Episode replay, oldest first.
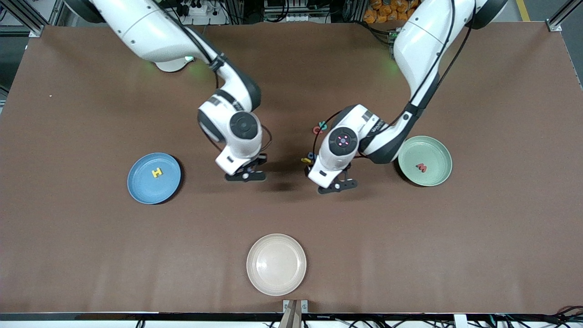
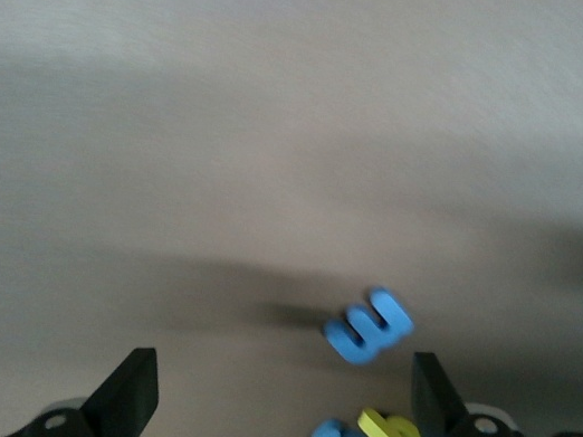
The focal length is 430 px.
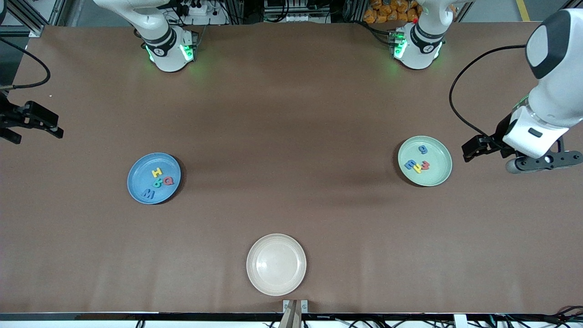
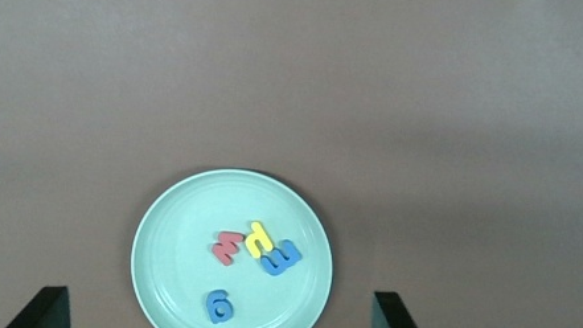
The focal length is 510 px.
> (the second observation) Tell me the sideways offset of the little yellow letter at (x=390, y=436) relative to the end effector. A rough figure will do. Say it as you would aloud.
right: five centimetres
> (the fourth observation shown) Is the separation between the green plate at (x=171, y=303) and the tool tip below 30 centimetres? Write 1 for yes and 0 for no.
0
